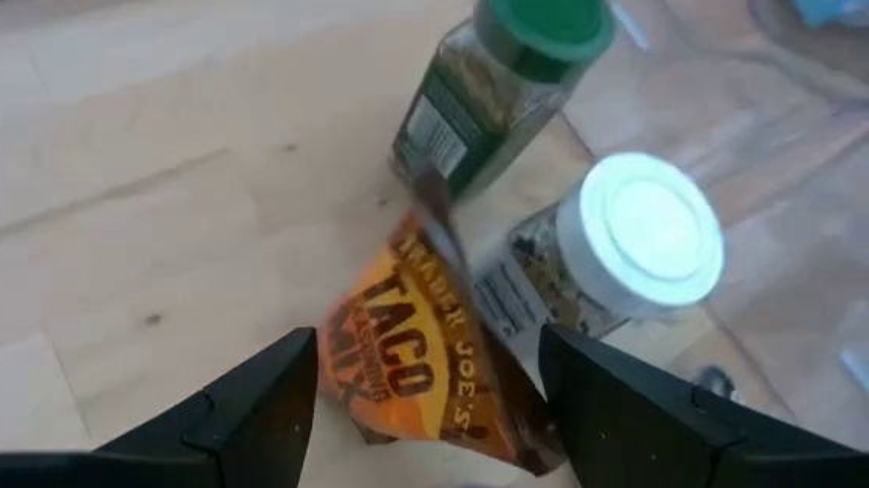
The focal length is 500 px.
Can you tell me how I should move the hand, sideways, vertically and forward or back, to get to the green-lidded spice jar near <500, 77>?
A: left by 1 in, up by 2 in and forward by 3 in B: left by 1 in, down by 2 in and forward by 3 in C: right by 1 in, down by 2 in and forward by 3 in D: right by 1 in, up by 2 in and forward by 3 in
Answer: D
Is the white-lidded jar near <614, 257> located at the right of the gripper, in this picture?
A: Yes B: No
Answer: A
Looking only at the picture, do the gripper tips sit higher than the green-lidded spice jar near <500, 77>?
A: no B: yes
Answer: A
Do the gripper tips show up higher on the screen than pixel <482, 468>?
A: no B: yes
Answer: B
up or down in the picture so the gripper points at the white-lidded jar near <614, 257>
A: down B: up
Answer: B
